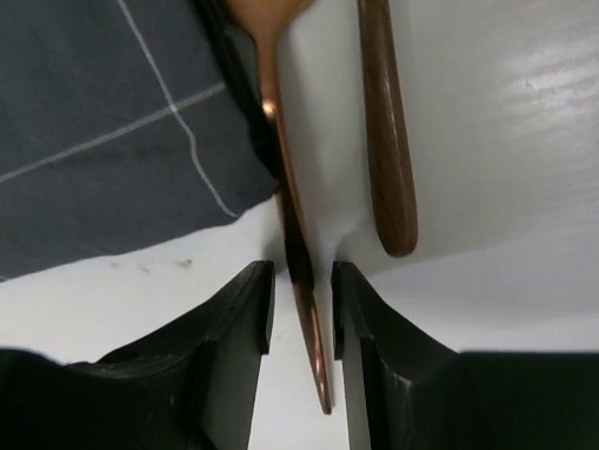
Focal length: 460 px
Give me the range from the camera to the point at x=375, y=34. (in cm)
Approx. 10.0 centimeters
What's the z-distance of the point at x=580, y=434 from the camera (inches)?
Approx. 1.2 inches
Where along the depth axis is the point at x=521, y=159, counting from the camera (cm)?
Approx. 11.6 centimeters
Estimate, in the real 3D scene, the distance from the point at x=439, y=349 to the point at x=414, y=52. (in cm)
Approx. 6.6 centimeters
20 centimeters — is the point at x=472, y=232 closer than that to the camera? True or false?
True
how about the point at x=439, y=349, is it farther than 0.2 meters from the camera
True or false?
False
